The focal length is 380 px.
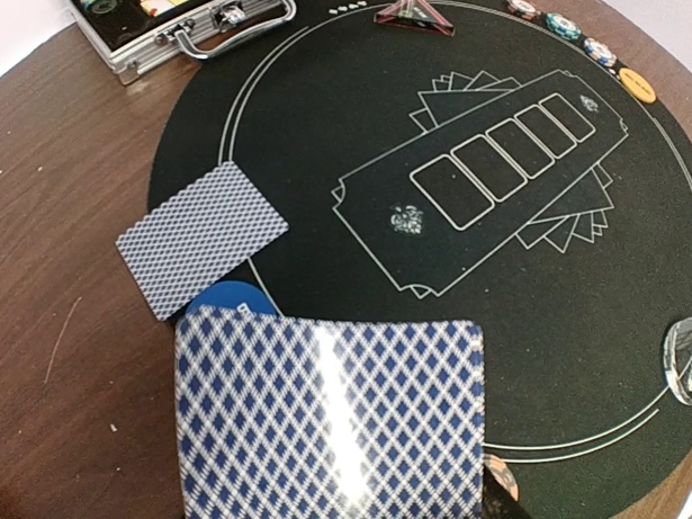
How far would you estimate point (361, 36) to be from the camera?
27.5 cm

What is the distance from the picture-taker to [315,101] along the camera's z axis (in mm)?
241

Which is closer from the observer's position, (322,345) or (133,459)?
(322,345)

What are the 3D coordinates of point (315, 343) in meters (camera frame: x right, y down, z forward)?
(-0.006, 0.015, 0.068)

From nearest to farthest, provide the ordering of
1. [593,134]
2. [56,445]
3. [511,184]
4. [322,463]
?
[322,463]
[56,445]
[511,184]
[593,134]

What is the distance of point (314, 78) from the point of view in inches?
9.87

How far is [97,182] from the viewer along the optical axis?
213mm

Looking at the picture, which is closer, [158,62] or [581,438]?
[581,438]

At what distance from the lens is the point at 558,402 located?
169 millimetres

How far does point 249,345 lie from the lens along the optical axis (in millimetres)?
64

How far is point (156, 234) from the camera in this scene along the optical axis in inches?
7.71

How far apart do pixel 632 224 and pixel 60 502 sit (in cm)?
40.3

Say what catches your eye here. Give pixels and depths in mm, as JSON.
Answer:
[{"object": "round button", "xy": [637, 84], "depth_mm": 288}, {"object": "round black felt mat", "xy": [320, 116], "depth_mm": 235}, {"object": "single face-down playing card", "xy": [201, 238], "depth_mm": 197}]

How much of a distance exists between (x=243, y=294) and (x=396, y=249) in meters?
0.082

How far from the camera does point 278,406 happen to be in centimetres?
6.2

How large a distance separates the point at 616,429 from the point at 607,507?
4.6 cm

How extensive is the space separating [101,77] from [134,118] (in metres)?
0.083

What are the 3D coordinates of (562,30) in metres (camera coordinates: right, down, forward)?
(0.225, -0.243, 0.305)
